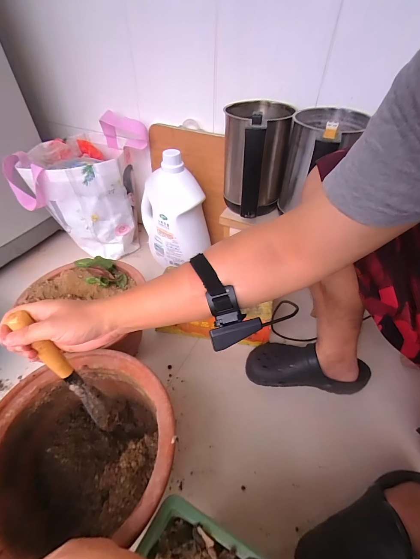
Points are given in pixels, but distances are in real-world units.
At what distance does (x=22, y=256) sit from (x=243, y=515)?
3.083 feet

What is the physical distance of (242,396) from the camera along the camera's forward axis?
2.021 feet

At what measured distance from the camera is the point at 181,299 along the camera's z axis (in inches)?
13.37

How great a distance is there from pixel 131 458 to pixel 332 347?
0.42m

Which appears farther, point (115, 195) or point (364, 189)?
point (115, 195)

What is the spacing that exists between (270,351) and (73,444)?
17.01 inches

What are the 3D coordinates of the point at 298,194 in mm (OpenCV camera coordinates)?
(189, -182, 571)

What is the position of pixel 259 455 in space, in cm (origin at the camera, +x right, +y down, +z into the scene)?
(9.9, 35.4, 53.6)

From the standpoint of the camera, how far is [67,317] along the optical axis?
0.32 m

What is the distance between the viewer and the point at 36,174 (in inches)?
28.90

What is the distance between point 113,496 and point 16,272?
2.496 ft

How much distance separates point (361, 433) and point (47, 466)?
23.68 inches

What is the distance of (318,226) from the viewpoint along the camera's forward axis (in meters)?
0.28

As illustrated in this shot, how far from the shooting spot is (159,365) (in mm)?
663

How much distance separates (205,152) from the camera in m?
0.69

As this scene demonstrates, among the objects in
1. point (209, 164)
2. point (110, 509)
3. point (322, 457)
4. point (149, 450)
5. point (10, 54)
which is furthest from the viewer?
point (10, 54)

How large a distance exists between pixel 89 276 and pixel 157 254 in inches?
11.63

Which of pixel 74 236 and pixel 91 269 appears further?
pixel 74 236

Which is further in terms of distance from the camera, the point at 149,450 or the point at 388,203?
the point at 149,450

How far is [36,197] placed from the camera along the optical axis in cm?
77.5

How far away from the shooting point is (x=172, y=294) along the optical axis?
1.122 ft

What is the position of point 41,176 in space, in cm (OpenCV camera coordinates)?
(-46.1, -28.3, 73.1)

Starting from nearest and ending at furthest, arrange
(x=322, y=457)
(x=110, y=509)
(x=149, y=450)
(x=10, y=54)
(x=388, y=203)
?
(x=388, y=203) → (x=110, y=509) → (x=149, y=450) → (x=322, y=457) → (x=10, y=54)
